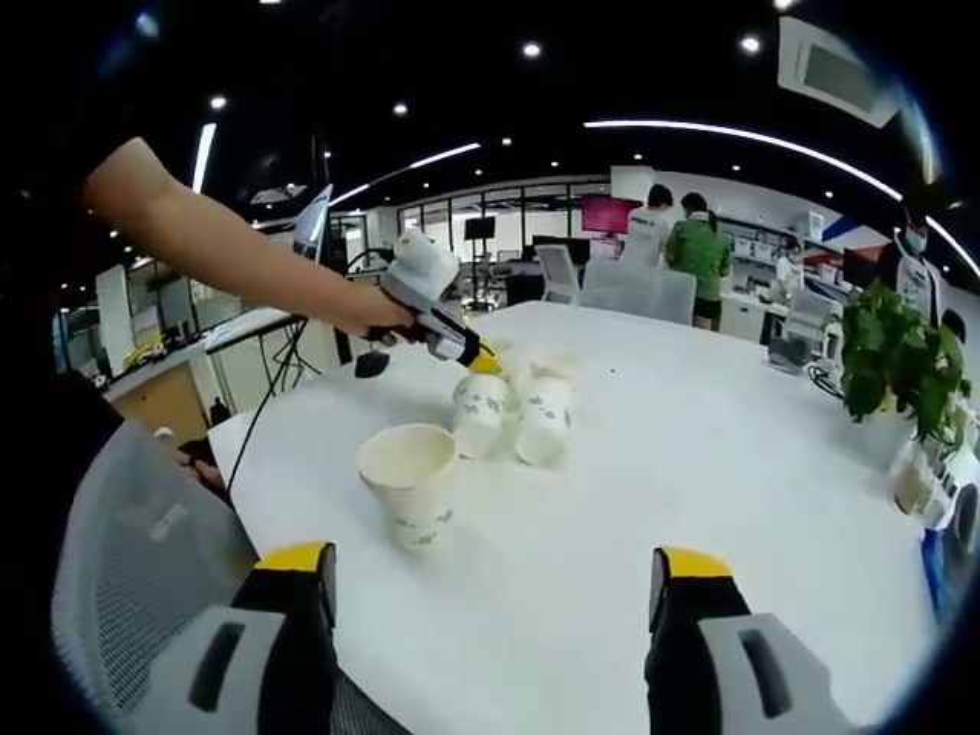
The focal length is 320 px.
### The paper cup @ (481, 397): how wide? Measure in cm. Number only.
5.7

